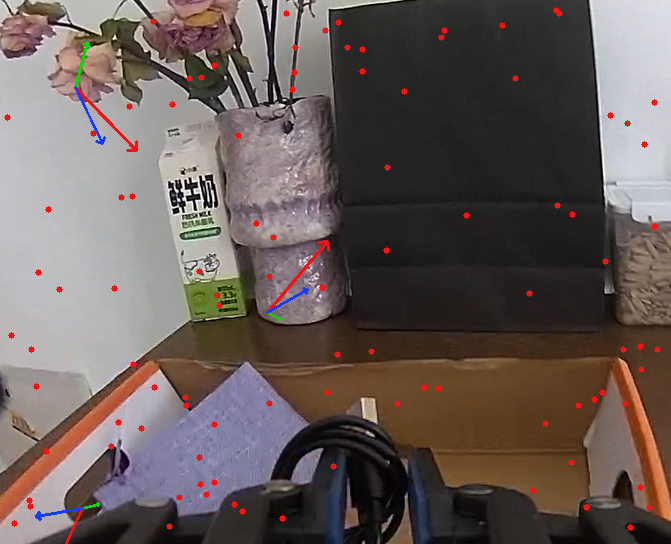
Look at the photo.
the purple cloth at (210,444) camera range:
369 millimeters
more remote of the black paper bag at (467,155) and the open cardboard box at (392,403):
The black paper bag
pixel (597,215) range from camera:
496 millimeters
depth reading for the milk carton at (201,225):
677 millimeters
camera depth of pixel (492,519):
83 millimeters
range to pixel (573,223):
509 millimeters
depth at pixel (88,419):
353 millimeters
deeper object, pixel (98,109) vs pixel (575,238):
Pixel (98,109)
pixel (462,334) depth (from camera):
577 millimeters
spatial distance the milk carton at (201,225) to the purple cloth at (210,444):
358 millimeters
